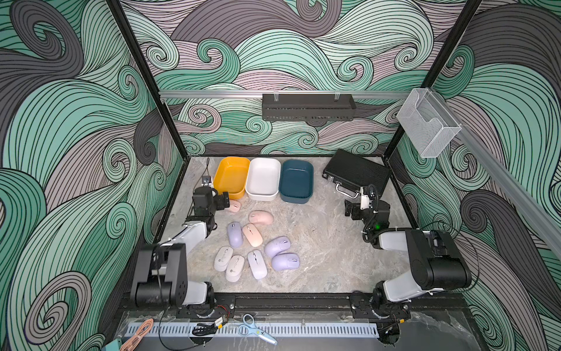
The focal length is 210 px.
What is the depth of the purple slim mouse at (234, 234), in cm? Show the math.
Real size ~ 10.5 cm
Opposite edges: (234, 222), (234, 247)
Apparent size = 247 - 222 = 25 px
Depth = focal length * real size / apparent size = 210 * 10.5 / 25 = 88.2 cm
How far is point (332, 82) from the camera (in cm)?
94.7
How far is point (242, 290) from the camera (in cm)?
78.8
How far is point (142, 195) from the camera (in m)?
0.896
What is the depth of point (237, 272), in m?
0.810
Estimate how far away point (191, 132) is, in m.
1.161
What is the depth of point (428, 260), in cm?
46.4
